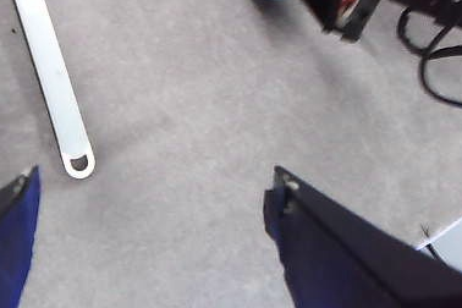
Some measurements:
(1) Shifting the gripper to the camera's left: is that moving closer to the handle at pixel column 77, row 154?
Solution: yes
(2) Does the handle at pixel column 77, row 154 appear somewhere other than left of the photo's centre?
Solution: no
